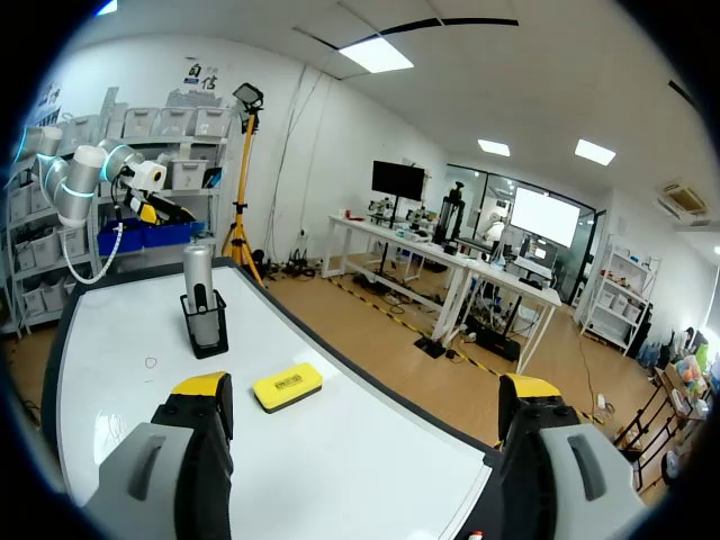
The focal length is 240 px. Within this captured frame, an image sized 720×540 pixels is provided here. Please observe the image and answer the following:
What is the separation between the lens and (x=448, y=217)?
12.597ft

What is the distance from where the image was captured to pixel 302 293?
2377mm

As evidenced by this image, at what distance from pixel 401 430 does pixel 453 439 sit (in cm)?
8.9

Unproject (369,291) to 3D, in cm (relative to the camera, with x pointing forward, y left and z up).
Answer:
(273.4, -4.3, -19.2)

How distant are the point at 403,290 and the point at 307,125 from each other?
2279 millimetres

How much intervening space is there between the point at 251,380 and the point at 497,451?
16.71 inches

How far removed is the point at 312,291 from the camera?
2459mm

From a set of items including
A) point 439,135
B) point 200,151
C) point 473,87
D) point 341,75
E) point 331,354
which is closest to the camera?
point 331,354

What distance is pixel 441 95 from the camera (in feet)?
7.74

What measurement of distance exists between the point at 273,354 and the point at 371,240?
3872 mm

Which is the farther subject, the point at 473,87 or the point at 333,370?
the point at 473,87

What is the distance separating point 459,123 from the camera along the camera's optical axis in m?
3.16

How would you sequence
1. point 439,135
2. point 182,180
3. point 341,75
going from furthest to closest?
point 439,135 > point 341,75 > point 182,180

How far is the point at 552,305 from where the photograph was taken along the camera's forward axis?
1.25m

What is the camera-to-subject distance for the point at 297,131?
7.731ft

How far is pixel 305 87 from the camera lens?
6.968ft

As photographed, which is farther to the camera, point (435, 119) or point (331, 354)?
point (435, 119)

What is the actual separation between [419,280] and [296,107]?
2.91 metres

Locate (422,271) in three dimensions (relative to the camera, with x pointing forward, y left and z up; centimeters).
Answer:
(397.6, -96.6, 6.2)

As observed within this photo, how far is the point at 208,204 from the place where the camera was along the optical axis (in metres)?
1.88

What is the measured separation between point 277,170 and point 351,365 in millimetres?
2588

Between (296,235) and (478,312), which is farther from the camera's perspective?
(296,235)

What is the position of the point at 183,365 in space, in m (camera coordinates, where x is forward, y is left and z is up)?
(0.305, 0.321, -0.158)
